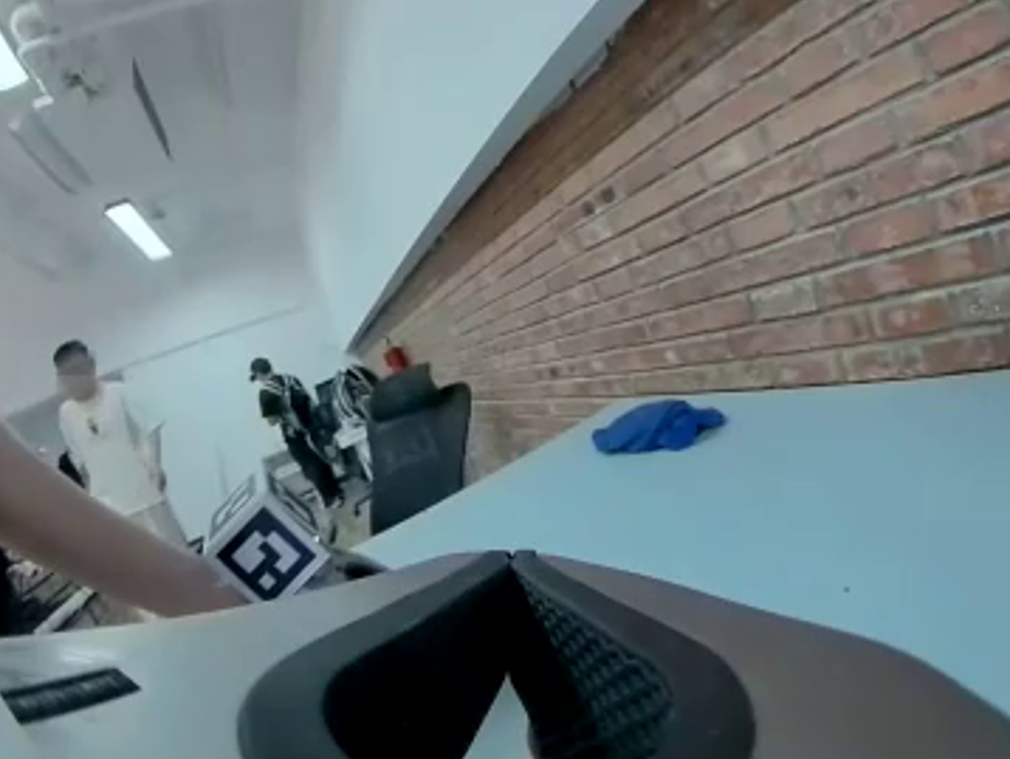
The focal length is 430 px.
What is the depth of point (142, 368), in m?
3.78
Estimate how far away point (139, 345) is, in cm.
377.2
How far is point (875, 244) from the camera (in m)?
0.46
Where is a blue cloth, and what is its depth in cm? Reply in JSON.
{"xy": [664, 421], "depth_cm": 61.3}
